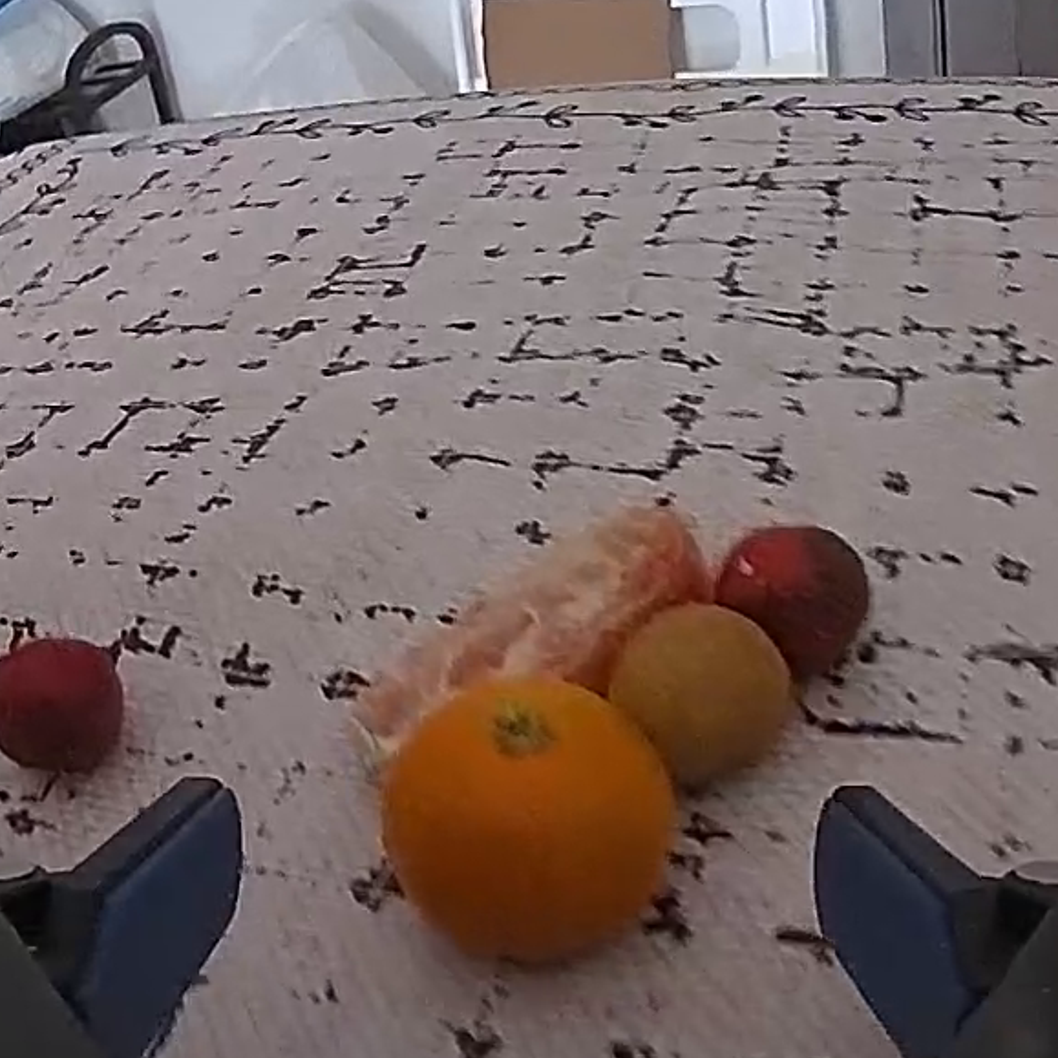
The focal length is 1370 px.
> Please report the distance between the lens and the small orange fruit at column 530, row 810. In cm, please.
It's roughly 16.2 centimeters from the lens.
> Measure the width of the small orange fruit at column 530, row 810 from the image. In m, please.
0.038 meters or so.
